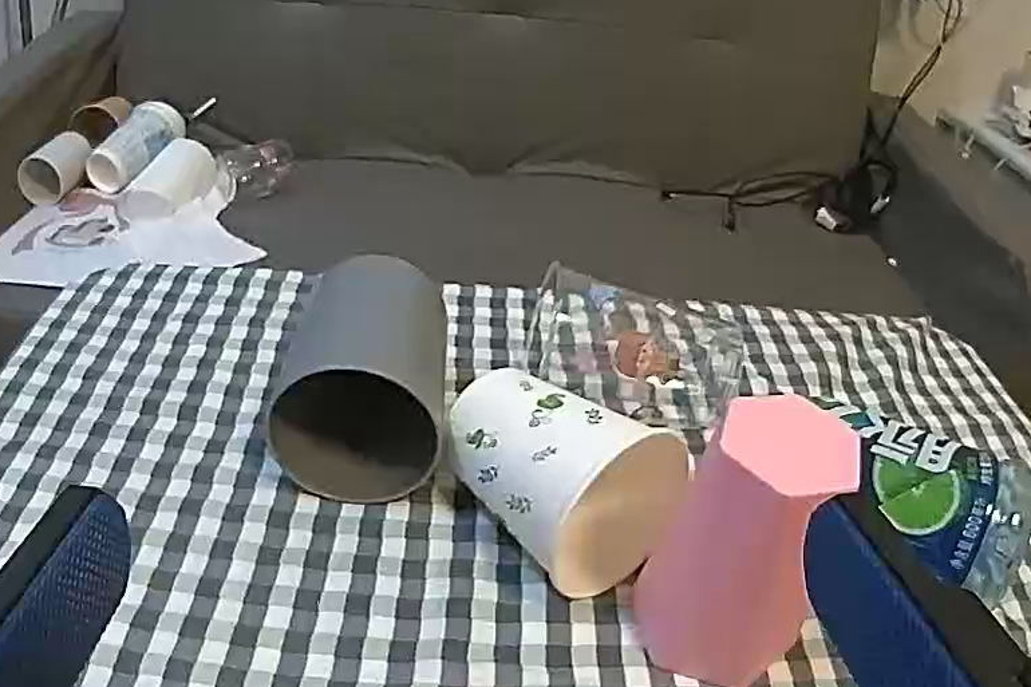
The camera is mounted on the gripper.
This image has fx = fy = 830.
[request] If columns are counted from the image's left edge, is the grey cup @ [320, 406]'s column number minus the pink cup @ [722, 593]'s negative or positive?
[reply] Negative
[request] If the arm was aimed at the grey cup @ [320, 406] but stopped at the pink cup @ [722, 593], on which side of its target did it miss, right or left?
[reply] Right
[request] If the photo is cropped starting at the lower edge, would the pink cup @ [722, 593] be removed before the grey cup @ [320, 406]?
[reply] Yes
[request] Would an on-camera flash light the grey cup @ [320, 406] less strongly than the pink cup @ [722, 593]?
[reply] Yes
